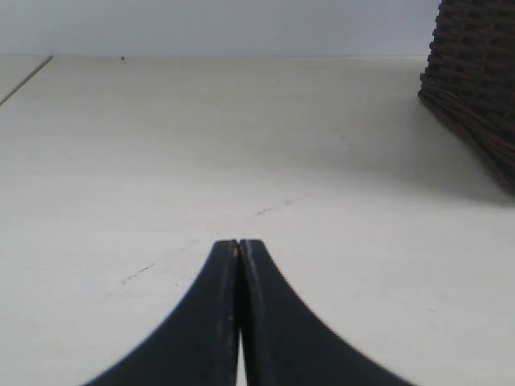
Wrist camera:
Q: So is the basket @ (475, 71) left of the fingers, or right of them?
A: right
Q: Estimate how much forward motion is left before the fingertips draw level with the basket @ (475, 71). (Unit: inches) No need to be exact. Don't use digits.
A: thirteen inches
